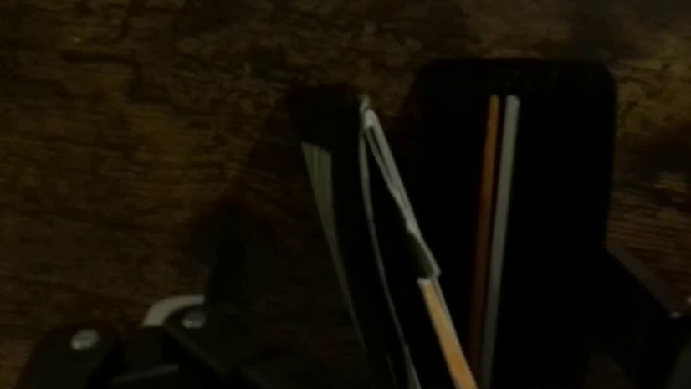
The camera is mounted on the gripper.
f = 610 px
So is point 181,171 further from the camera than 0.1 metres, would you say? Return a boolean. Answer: True
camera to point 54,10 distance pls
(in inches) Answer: It's roughly 8.1 inches from the lens.
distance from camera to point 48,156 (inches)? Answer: That's 8.4 inches.
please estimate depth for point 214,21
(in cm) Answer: About 20.9 centimetres from the camera.
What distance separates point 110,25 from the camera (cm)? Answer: Its depth is about 20.7 centimetres.
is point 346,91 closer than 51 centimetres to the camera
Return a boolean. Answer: True
